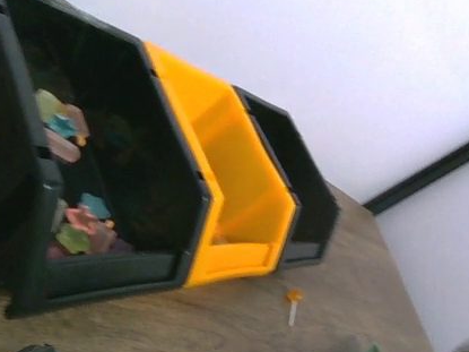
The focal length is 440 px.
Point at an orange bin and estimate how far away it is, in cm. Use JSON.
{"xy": [253, 207], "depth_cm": 40.8}
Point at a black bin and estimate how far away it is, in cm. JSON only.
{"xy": [27, 185], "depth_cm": 19.8}
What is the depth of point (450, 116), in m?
0.785
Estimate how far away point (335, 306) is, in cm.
54.5
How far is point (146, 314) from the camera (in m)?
0.302
